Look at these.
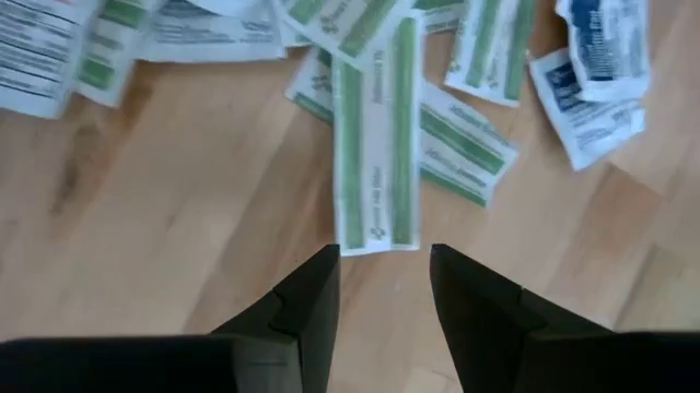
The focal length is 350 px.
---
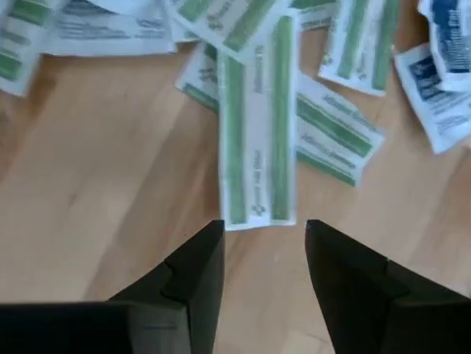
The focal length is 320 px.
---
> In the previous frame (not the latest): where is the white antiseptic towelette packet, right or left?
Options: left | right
right
